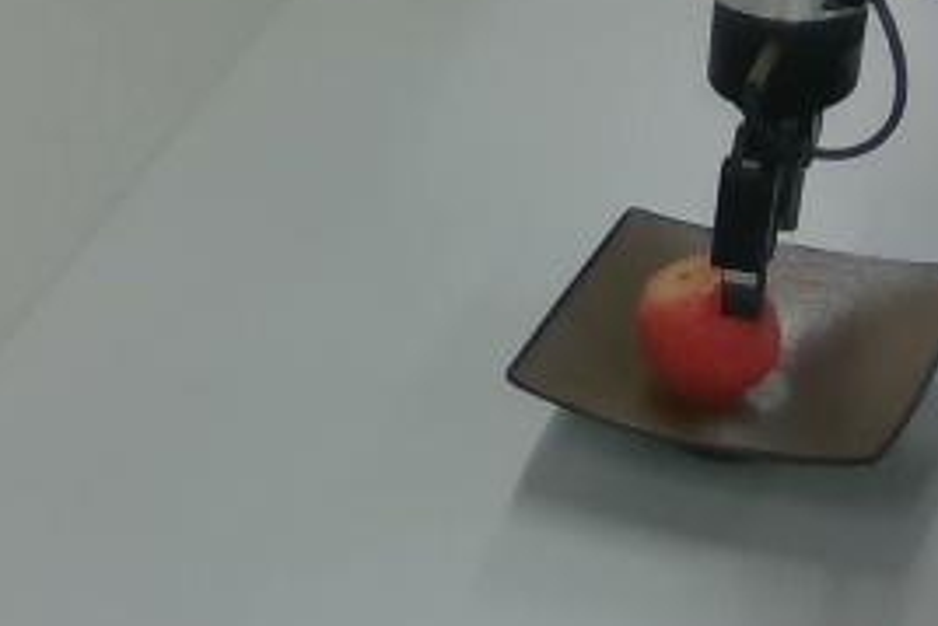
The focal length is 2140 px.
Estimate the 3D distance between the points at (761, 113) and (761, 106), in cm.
0.4
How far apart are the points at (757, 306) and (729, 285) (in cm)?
2.2
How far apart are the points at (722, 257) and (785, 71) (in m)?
0.097
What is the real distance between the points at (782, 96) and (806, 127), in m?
0.061
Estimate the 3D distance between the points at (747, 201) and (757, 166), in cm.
1.8
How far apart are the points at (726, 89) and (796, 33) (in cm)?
4.8
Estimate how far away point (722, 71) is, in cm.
106.4
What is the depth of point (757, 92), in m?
1.054
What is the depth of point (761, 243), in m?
1.064
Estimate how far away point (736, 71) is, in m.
1.055
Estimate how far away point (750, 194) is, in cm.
105.3
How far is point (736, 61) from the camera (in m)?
1.052
